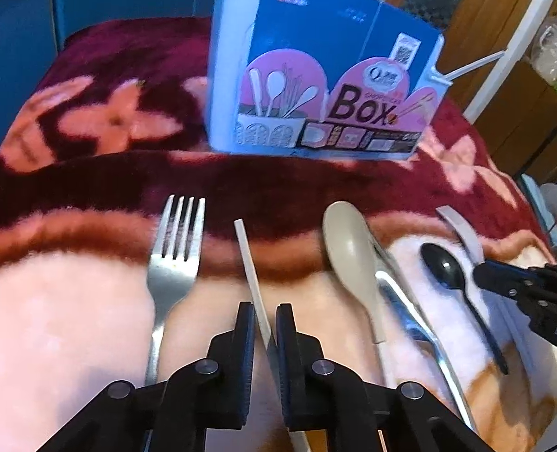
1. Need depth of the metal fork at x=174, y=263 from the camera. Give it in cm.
Around 13.0 cm.
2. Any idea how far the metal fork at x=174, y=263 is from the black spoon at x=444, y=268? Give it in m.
Just about 0.162 m.
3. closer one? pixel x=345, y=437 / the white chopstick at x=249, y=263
The closer one is pixel x=345, y=437.
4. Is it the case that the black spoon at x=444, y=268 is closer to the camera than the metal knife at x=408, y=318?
Nope
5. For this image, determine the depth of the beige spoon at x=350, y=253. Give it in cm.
The camera is 14.9 cm from the beige spoon at x=350, y=253.
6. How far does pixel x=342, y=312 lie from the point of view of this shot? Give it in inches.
It's roughly 5.5 in from the lens.
